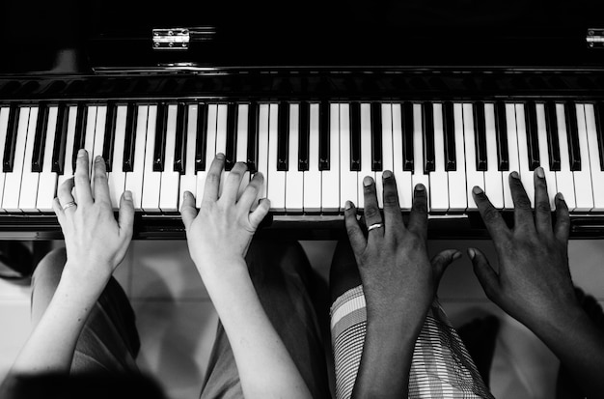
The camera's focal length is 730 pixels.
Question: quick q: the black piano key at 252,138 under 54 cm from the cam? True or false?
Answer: False.

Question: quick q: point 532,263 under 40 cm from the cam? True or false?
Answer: False.

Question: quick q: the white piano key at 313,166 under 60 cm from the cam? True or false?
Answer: False.

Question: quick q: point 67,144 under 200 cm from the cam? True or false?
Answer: True.

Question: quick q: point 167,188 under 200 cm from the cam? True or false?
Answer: True.

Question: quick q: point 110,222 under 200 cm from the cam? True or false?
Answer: True.

